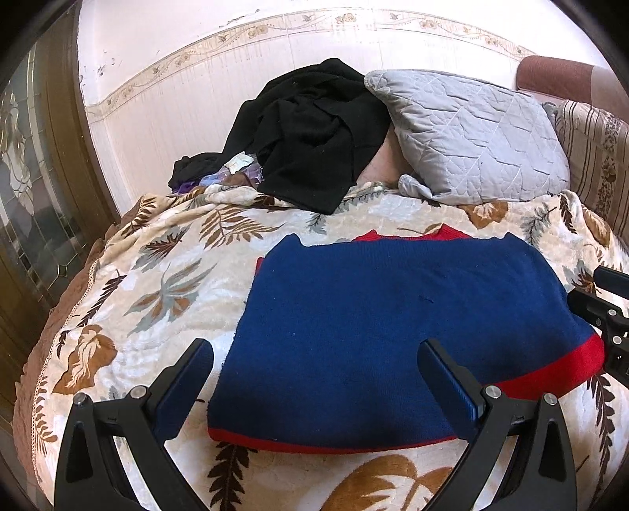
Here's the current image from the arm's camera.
1. I'd like to know which is nearer the camera: the point at <264, 185> or the point at <166, 381>.
The point at <166, 381>
2. I'd like to know which is nearer the camera: the point at <359, 283> or the point at <220, 272>.
The point at <359, 283>
3. I'd like to know which is nearer the camera: the point at <462, 388> or the point at <203, 127>.
The point at <462, 388>
4. Estimate the distance from the camera to the point at <378, 406>. Give it in m. No need to be exact.
0.15 m
5. How far does the point at <359, 283> sit from the point at <378, 406>? Give it in m. No need to be exact.
0.13 m
6. How far are the point at <203, 127> and the point at <220, 272> from each other? Give it in m. No need to be exact.
0.74 m
7. Straight-line distance, the point at <166, 381> to the point at <264, 185>? Give it in m. No need to be exact.
0.48 m
